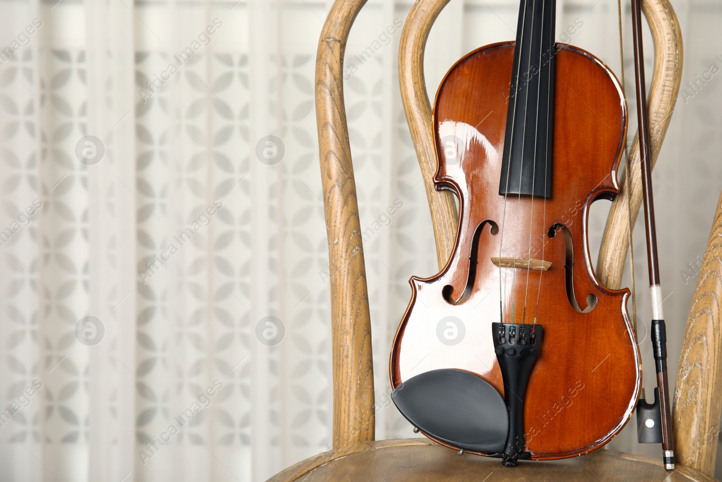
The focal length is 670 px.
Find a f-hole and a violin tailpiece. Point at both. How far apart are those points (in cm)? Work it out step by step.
F-hole: at (570, 270), depth ≈ 57.0 cm
Violin tailpiece: at (516, 378), depth ≈ 52.8 cm
Offset across the image ≈ 10.0 cm
Depth offset = 57.0 − 52.8 = 4.2 cm
Straight-line distance = √(offset across the image² + depth offset²) = √(10.0² + 4.2²) = 10.8 cm
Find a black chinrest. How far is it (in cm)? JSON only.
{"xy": [455, 409], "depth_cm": 52.0}
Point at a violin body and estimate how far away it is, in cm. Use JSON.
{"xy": [534, 236], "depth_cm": 57.9}
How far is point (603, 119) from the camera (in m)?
0.592
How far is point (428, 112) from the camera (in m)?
0.628
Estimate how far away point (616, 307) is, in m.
0.544
